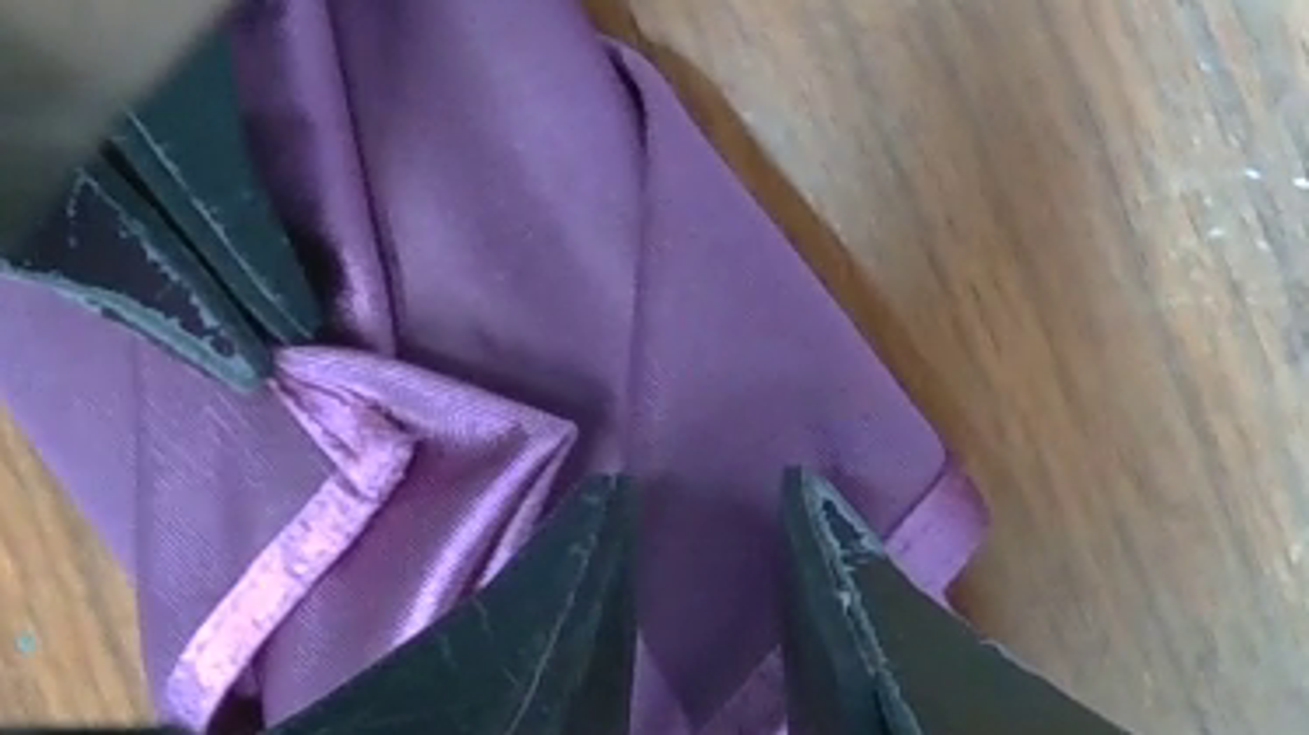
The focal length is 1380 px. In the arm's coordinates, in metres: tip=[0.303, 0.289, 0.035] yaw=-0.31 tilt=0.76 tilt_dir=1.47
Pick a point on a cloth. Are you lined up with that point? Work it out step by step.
Cloth: pixel (572, 299)
Spot straight below the gripper: (720, 470)
Offset right in the picture ≈ -0.019 m
Offset up in the picture ≈ 0.019 m
Picture right, in the arm's axes = (cos(yaw), sin(yaw)) = (cos(-0.31), sin(-0.31)) = (0.952, -0.305)
Picture up, in the arm's axes = (-sin(yaw), cos(yaw)) = (0.305, 0.952)
Move = offset right × picture right + offset up × picture up = -0.019 × (0.952, -0.305) + 0.019 × (0.305, 0.952) = (-0.012, 0.024) m
New position = tip + move = (0.303, 0.289) + (-0.012, 0.024) = (0.291, 0.313) m
Length of the move = √((-0.012)² + 0.024²) = 0.027 m
Lined up (within 0.02 m)? 0.027 ≥ 0.02, so no
